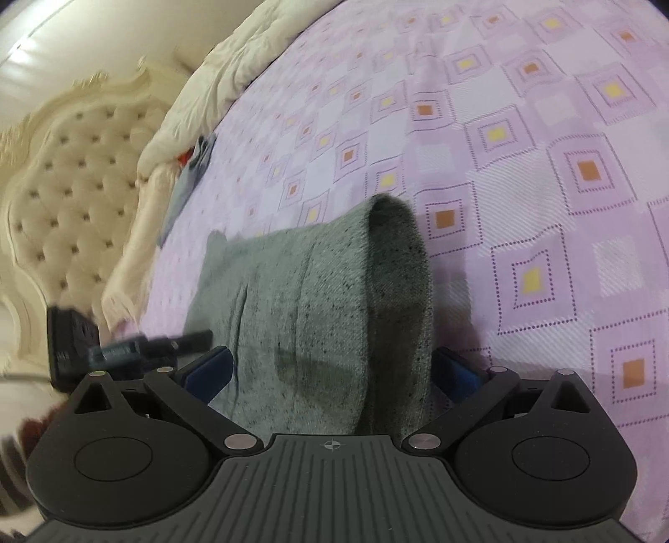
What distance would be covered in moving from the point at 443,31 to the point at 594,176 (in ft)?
0.718

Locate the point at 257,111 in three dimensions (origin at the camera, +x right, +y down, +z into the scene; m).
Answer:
(-0.153, -0.333, 0.540)

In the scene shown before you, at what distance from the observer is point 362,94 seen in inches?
10.65

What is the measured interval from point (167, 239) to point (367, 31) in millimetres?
715

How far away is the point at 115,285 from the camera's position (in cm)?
80.2

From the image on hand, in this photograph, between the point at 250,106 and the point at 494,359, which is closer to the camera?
the point at 494,359

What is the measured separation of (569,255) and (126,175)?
1511 mm

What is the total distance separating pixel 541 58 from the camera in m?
0.134

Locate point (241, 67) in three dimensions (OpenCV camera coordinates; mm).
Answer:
(-266, -601, 707)

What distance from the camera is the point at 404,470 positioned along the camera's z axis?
0.050 metres

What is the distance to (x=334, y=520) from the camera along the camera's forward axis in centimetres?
3.9

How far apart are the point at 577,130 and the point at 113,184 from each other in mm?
1488

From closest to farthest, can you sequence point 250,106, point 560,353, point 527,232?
point 560,353
point 527,232
point 250,106

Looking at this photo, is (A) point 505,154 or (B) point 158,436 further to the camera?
(A) point 505,154

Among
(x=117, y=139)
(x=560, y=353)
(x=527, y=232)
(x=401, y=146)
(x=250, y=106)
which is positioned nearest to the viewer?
(x=560, y=353)

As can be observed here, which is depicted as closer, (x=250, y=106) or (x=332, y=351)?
(x=332, y=351)

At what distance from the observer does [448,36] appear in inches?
8.08

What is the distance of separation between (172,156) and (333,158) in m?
0.962

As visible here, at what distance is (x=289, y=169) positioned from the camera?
0.325m

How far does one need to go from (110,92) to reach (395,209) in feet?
5.798

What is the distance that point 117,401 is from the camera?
0.063 meters

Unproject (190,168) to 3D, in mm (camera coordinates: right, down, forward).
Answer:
(-368, -287, 706)

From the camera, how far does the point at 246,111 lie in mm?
631
